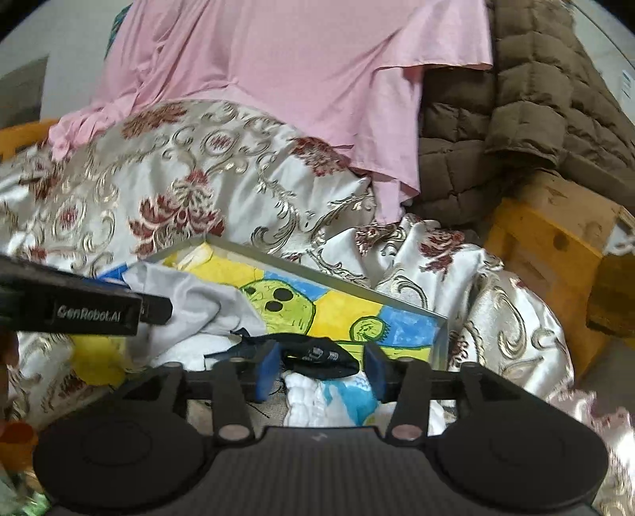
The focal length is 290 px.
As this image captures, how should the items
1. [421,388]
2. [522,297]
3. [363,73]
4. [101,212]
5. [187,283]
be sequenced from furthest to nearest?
[363,73]
[101,212]
[522,297]
[187,283]
[421,388]

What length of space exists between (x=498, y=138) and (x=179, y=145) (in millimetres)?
522

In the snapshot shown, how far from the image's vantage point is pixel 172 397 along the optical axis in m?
0.066

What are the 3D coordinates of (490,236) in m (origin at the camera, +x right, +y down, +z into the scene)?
(0.301, -0.070, 0.459)

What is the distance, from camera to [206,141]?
0.451 metres

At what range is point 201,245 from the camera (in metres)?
0.397

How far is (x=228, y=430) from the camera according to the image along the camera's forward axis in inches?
2.19

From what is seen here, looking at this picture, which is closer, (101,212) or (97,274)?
(97,274)

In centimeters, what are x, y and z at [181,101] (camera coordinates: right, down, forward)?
(-31.7, -39.6, 52.8)

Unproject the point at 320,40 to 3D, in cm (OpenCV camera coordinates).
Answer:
(-0.3, -68.2, 65.4)

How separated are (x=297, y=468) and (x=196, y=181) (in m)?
0.454

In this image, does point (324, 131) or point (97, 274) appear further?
point (324, 131)

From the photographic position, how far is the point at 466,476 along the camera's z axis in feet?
0.127

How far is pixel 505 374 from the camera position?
0.209 meters

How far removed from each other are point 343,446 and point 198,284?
0.197m

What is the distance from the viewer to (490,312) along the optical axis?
24.8 cm

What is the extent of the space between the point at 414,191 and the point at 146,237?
47.1cm

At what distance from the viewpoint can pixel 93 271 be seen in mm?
318

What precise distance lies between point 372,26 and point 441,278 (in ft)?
2.580

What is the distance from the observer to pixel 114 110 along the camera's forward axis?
2.000 ft

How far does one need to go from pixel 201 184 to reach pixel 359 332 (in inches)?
12.66

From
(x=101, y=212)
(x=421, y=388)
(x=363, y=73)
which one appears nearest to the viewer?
(x=421, y=388)

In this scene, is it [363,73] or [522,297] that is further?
[363,73]
